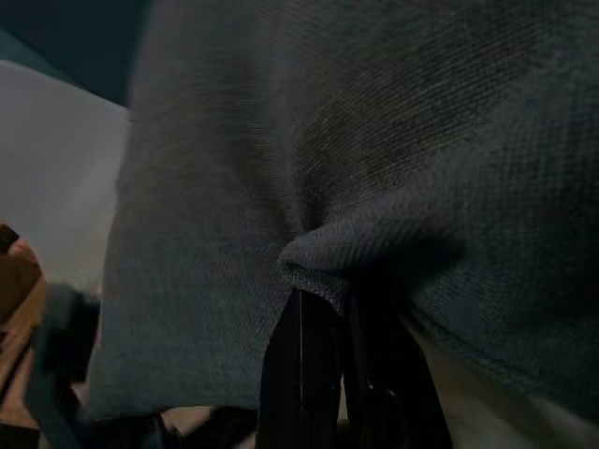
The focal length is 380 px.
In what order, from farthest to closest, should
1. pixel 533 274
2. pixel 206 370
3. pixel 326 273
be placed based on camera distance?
pixel 206 370 > pixel 326 273 > pixel 533 274

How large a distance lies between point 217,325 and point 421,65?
8.6cm

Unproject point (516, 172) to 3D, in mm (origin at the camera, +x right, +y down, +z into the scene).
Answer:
(32, -7, 55)

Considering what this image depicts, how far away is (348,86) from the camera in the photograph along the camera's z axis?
3.03 inches

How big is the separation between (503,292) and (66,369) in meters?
0.20

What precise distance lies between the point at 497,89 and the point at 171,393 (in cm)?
12.8

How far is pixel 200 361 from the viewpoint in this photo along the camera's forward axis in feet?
0.38

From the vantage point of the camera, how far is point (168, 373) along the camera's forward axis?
12.3 centimetres

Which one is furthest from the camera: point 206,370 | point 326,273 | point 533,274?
point 206,370

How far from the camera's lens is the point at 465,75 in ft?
0.20

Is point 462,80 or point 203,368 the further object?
point 203,368

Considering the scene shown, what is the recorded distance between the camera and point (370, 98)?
73 millimetres

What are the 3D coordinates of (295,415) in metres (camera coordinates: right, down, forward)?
(-0.001, 0.033, 0.064)

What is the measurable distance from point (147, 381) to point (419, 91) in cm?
12.4

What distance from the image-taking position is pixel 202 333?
114 millimetres

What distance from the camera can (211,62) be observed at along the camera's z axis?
0.13m

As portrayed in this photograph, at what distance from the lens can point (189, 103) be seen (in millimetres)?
130

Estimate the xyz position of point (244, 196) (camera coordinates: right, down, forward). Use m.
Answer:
(-0.016, -0.007, 0.111)

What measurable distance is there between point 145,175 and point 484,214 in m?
0.11

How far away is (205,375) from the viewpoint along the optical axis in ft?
0.38

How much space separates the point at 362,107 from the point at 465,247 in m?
0.03

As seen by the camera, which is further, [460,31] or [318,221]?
[318,221]

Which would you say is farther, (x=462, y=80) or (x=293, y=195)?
(x=293, y=195)
